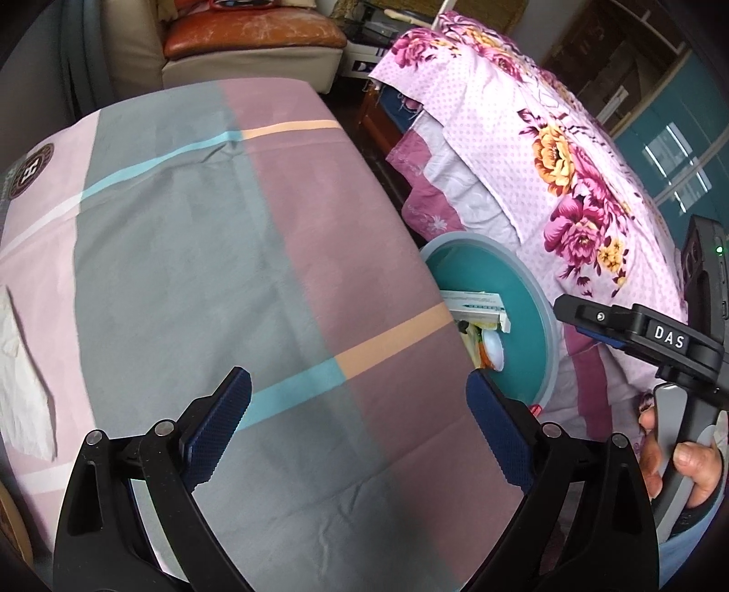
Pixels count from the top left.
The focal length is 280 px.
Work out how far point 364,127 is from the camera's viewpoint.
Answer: 31.5 inches.
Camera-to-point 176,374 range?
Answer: 5.0 inches.
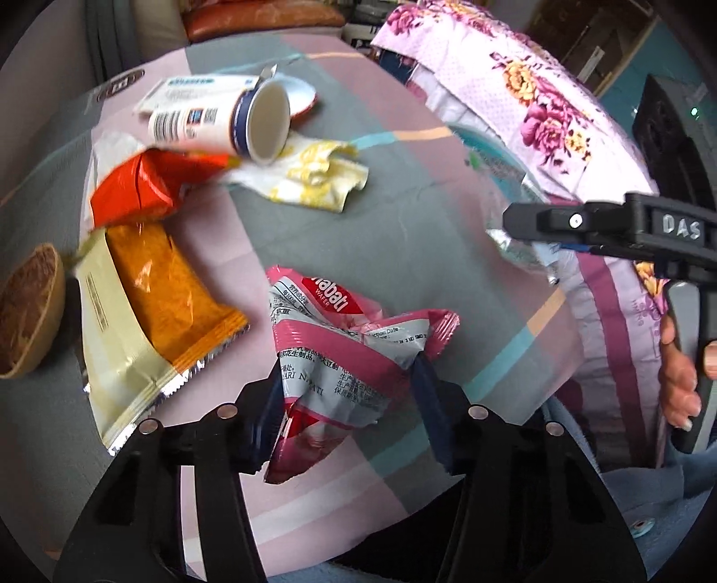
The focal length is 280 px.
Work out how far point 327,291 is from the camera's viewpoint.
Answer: 5.1 inches.
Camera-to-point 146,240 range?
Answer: 5.0 inches.
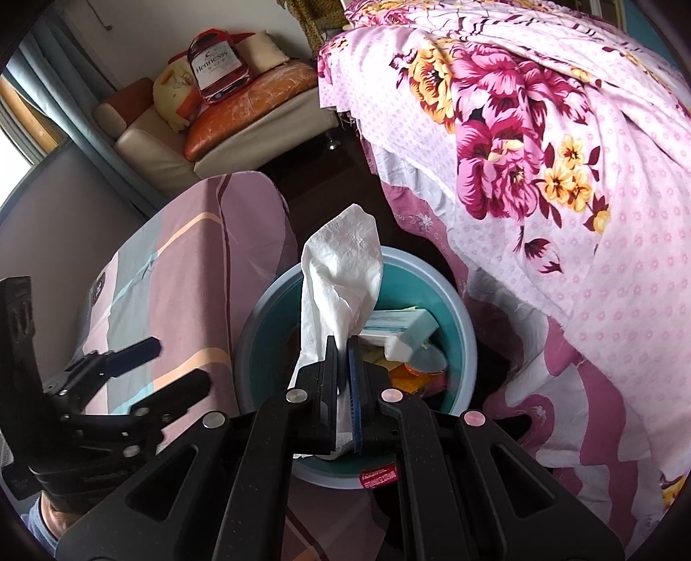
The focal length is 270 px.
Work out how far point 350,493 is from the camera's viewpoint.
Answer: 9.9 inches.
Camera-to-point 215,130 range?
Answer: 33.8 inches.
